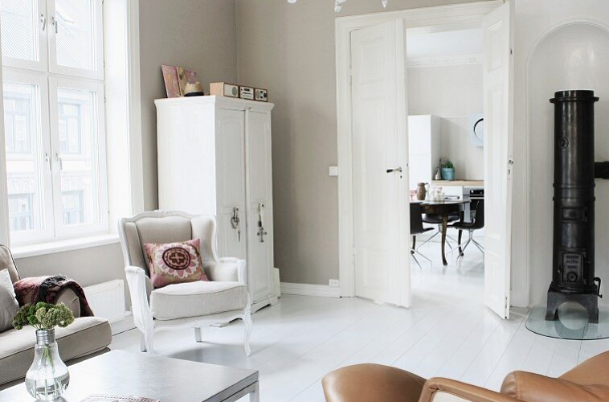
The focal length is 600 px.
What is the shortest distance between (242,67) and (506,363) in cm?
372

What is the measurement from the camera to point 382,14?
16.9ft

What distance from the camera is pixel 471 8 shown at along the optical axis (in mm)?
4845

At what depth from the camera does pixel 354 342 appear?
4108 millimetres

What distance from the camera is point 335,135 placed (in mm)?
5446

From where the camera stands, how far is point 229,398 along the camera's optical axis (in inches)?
89.0

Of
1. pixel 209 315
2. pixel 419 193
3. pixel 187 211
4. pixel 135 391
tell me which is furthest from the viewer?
pixel 419 193

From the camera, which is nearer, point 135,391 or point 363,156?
point 135,391

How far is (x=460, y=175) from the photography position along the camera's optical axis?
9.56m

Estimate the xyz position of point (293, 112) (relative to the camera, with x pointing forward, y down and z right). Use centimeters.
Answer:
(562, -83, -10)

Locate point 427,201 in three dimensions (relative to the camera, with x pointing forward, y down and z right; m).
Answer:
(7.18, 0.00, 1.51)

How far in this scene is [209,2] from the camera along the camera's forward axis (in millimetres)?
5449

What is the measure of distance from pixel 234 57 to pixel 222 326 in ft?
8.63

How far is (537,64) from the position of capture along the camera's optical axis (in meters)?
4.79

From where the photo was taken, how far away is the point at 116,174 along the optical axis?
475 cm

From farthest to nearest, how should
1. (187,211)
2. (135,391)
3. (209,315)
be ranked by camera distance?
(187,211)
(209,315)
(135,391)

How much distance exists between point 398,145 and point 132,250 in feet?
7.44

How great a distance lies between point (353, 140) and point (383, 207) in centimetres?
68

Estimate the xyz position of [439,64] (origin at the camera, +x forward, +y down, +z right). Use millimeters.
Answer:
(9527, -2214, 2200)

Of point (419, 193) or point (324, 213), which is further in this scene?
point (419, 193)

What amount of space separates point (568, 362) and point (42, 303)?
2915mm

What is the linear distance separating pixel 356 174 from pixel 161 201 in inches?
66.8

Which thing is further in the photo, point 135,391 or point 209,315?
point 209,315
